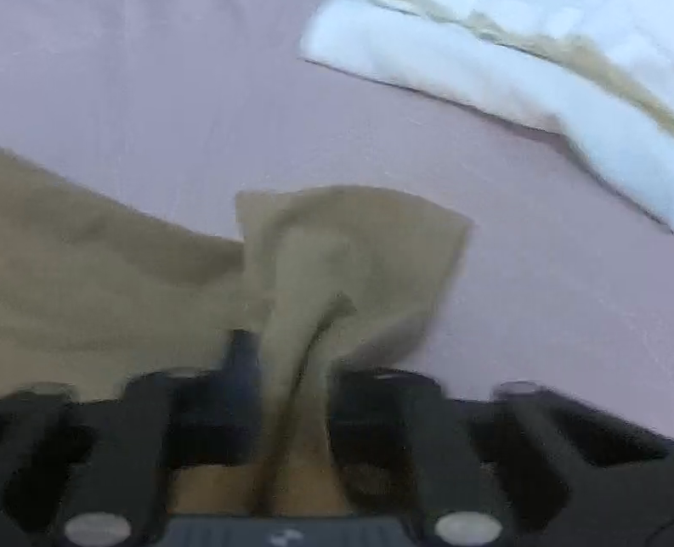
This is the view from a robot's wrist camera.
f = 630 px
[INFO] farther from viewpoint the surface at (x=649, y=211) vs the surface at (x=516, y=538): The surface at (x=649, y=211).
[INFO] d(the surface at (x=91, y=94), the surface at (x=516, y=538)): 0.23m.
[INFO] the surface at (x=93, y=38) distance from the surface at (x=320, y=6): 0.10m.
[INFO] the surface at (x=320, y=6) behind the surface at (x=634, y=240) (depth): 0.08m.
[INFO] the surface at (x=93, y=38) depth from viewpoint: 0.25m.
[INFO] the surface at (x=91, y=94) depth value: 0.23m.
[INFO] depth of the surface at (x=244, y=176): 0.20m.
